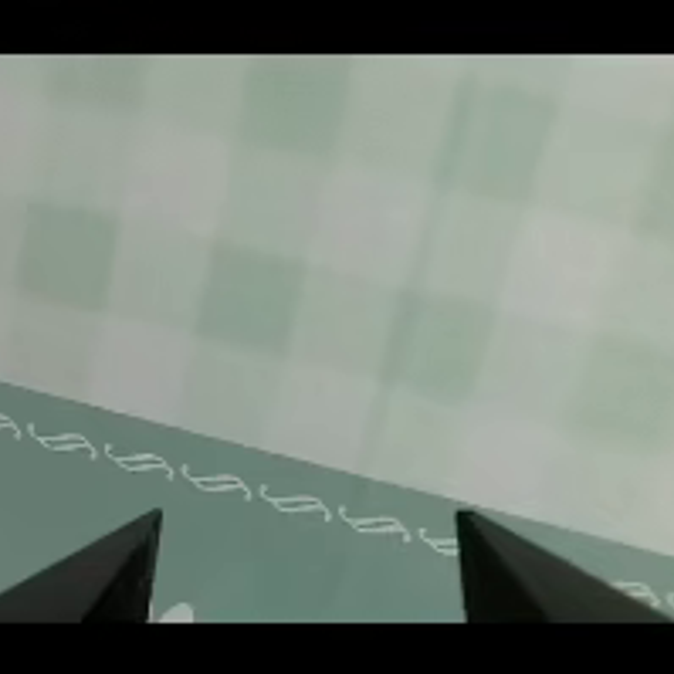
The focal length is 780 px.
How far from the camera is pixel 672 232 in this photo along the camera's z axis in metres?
0.299

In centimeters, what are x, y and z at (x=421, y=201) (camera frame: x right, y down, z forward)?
(3.3, -5.2, 30.5)

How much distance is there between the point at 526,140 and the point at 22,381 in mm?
228

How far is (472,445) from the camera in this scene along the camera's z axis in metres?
0.319

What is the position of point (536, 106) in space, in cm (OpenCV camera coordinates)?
(7.3, -8.4, 29.5)

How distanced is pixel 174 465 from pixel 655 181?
221 mm

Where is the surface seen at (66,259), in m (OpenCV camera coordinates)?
(-0.112, -0.032, 0.320)

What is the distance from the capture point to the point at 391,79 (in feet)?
0.975

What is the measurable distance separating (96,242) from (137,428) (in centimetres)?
8.1

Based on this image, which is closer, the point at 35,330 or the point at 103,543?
the point at 103,543

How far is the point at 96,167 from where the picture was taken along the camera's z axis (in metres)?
0.312

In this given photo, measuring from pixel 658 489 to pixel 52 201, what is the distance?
0.893ft

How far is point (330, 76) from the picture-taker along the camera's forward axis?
0.299 m

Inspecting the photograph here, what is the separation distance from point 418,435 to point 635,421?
0.085 metres

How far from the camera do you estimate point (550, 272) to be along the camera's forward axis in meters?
0.306

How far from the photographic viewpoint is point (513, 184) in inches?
11.84

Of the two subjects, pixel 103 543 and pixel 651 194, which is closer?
pixel 103 543

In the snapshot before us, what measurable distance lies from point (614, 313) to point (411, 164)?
9.7 centimetres

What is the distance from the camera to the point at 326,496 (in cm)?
32.8

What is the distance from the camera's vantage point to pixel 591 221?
30.1 centimetres
